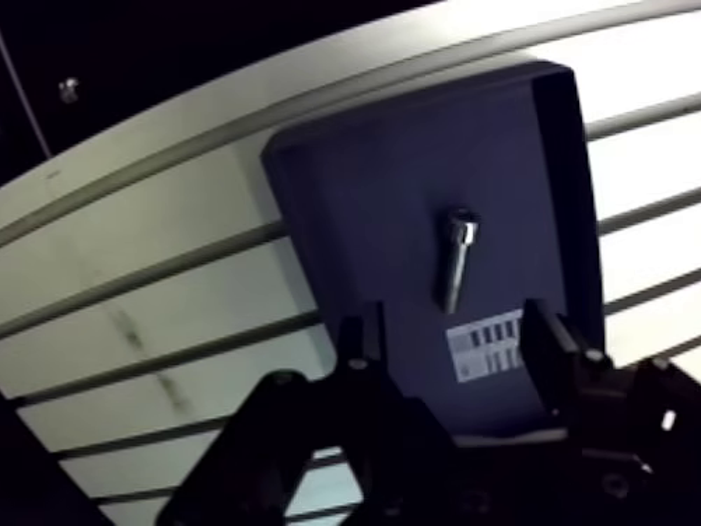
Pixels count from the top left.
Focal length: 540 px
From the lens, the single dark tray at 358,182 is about 23.0 cm away.
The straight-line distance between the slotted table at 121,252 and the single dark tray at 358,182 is 12.2 cm.
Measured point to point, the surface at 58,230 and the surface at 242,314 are 10.6 cm apart.
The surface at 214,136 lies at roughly 23.1 cm from the camera.
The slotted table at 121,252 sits 24.9 cm from the camera.
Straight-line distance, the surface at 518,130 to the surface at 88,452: 32.6 cm.
